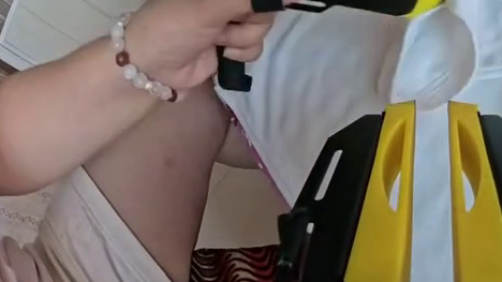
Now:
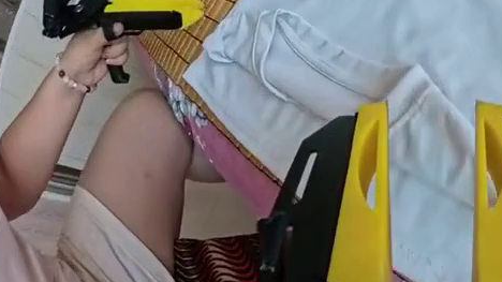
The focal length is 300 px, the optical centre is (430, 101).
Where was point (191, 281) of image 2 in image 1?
out of view
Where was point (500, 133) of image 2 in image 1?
moved
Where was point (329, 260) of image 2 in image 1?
on the gripper
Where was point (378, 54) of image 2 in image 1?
out of view
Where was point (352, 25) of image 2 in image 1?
out of view
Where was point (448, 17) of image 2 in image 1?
out of view
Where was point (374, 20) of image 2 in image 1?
out of view
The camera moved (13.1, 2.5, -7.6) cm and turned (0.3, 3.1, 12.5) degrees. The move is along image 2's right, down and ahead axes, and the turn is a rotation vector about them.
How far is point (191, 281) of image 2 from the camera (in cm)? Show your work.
Same point in image 1: out of view, so can't triangulate
Depth by eye: about 29.5 cm
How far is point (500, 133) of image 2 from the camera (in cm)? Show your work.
Same point in image 1: it moved, so can't triangulate
Depth by eye: about 9.8 cm
